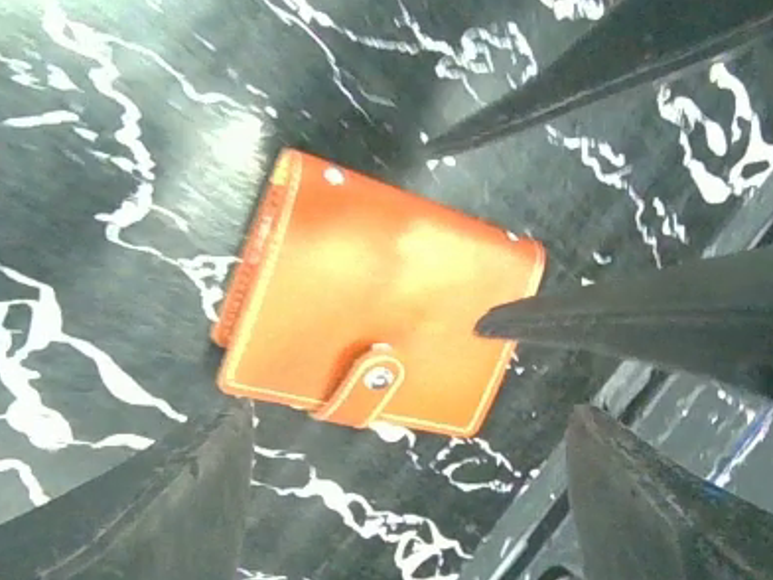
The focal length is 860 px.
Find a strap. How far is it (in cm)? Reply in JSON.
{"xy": [365, 391], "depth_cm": 30.0}
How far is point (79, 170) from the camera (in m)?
0.257
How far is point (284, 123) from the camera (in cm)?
27.8
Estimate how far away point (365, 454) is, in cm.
33.2
